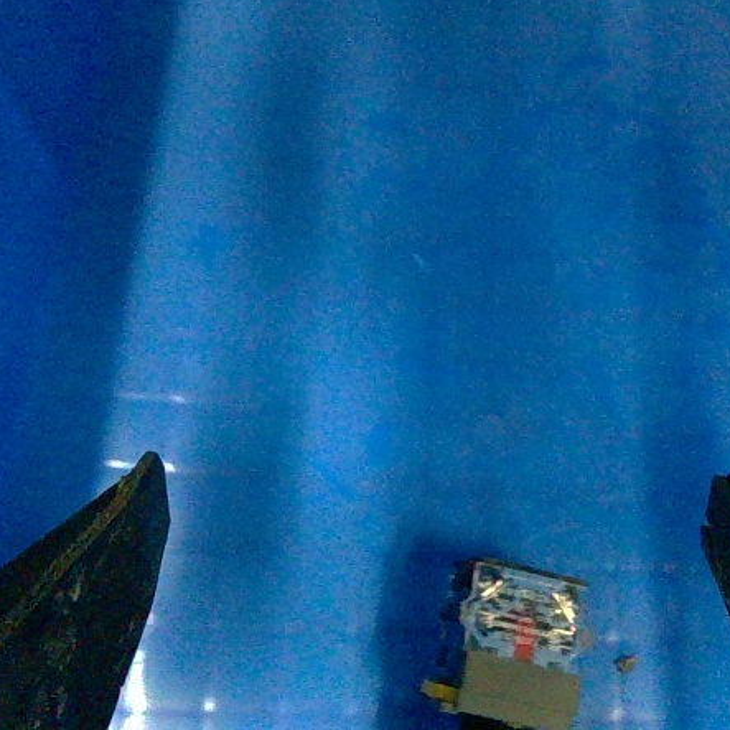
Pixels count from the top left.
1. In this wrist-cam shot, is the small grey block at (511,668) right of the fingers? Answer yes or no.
yes
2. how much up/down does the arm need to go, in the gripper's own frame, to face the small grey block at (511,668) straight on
86 millimetres down
